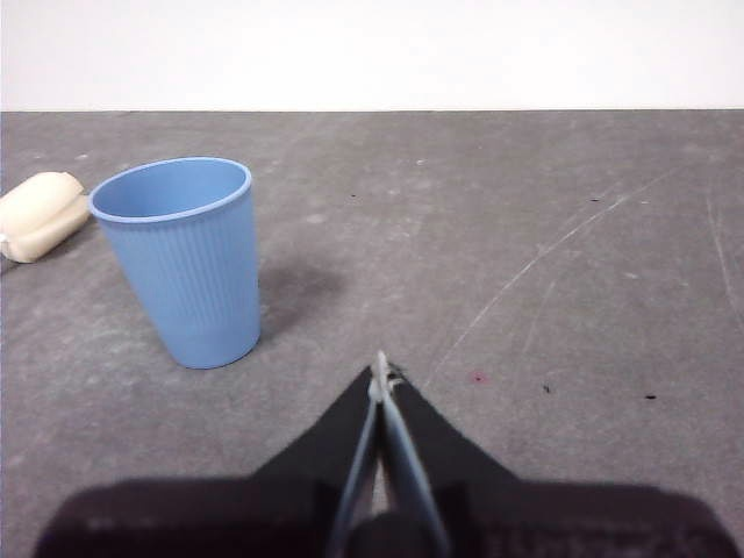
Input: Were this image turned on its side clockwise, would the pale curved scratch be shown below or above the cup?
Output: below
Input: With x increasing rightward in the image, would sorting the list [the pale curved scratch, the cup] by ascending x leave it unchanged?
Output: no
